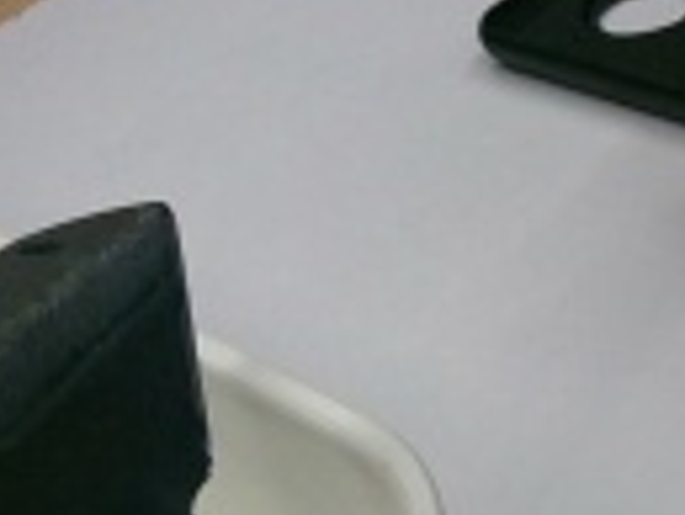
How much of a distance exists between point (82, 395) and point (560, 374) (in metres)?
0.17

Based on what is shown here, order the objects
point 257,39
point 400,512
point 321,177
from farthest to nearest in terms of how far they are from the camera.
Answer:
point 257,39
point 321,177
point 400,512

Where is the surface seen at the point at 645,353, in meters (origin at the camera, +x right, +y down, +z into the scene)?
(0.063, 0.020, 0.234)

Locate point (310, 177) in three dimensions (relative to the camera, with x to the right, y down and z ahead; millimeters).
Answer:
(-7, -22, 335)

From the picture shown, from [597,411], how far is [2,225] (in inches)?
8.36

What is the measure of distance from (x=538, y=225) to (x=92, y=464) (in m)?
0.21

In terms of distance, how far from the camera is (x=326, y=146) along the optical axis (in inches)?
13.62

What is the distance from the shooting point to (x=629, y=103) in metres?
0.31

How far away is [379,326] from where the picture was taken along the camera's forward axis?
0.27m

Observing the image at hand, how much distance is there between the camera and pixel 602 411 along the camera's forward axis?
226 mm

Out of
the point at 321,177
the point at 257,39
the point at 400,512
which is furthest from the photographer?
the point at 257,39

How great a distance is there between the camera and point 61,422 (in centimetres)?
8.3

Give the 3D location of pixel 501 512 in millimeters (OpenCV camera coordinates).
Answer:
(30, 48, 217)

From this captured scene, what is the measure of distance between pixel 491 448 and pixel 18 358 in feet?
0.53

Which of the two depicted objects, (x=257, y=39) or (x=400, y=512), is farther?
(x=257, y=39)

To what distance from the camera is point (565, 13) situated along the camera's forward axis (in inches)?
13.90

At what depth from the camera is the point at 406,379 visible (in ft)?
0.84

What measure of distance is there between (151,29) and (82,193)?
0.10 m

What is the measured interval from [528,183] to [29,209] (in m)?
0.16

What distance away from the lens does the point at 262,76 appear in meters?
0.39

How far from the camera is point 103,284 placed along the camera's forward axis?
90 mm

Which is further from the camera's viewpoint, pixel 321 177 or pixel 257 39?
pixel 257 39
